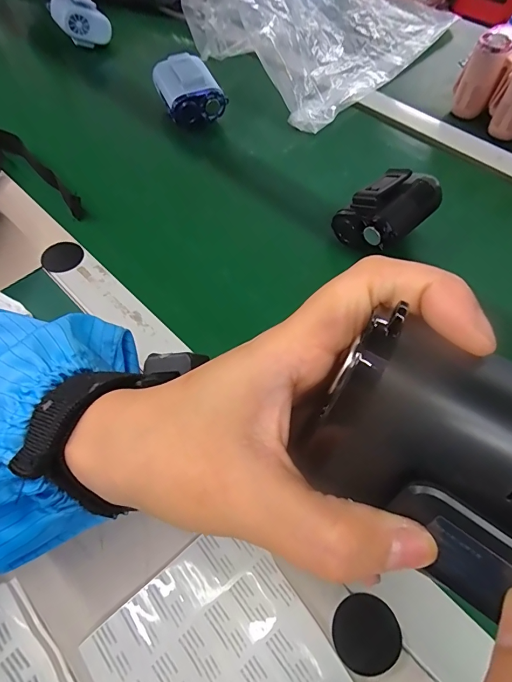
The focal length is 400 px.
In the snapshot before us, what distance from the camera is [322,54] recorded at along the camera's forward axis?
1.848ft

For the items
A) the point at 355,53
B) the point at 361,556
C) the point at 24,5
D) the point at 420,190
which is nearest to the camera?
the point at 361,556

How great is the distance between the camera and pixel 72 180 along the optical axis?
2.167 ft

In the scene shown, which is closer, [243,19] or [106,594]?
[106,594]

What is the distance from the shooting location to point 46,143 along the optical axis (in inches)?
41.43

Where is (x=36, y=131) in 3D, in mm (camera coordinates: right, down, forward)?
(-567, -540, 1023)

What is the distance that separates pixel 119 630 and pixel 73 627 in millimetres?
28

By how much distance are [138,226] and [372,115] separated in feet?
1.503

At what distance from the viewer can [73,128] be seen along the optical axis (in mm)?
1070

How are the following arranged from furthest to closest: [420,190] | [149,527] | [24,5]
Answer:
1. [24,5]
2. [420,190]
3. [149,527]

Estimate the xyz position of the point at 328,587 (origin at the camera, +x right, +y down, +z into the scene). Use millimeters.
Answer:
(44, 148, 238)

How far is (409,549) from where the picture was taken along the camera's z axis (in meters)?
0.090

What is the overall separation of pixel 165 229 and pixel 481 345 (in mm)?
779

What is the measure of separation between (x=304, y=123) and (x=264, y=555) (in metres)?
0.488

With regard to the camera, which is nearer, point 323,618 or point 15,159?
point 323,618

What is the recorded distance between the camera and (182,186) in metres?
0.753

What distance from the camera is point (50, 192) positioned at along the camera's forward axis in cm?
54.8

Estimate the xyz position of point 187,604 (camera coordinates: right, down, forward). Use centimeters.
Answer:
(-3.9, 15.2, 22.9)

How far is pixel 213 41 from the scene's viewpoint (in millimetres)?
572

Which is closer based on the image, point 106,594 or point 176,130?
point 106,594

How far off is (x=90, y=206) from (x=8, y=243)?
0.328 metres

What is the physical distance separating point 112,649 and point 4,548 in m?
0.098

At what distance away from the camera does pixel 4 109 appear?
950 millimetres
